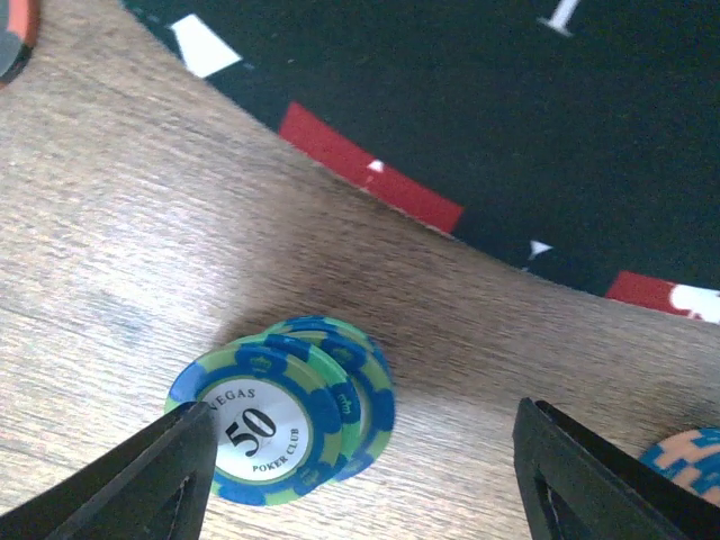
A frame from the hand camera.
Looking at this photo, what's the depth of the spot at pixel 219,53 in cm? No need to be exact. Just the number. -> 9
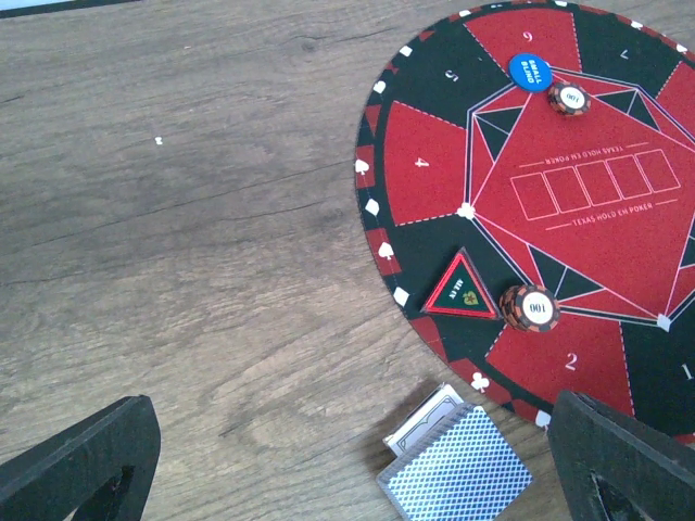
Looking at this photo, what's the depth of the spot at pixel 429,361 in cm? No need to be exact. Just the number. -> 35
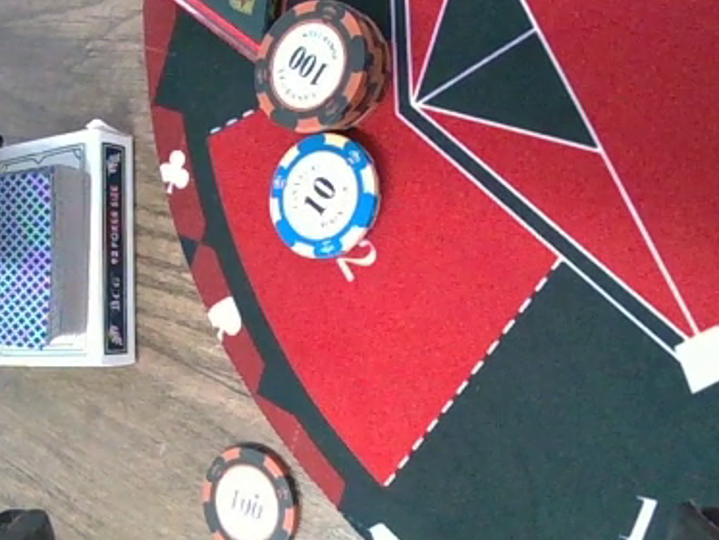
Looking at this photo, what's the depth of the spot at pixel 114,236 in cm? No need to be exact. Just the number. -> 28
